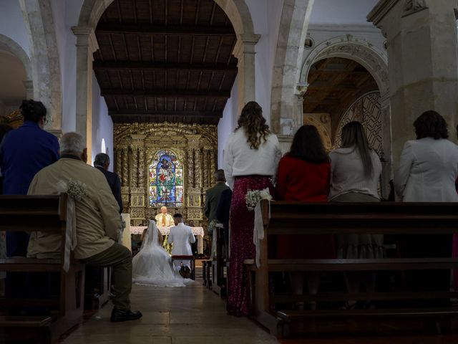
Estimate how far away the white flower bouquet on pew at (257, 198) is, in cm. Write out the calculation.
Edge pixels: (245, 201), (272, 197)
Physical span ≈ 19.4 cm
Apparent span = √((272 - 245)² + (201 - 197)²) = 27 px
Focal length ≈ 580 px
Depth = focal length · physical span / apparent span = 580 · 19.4 / 27 = 416.7 cm
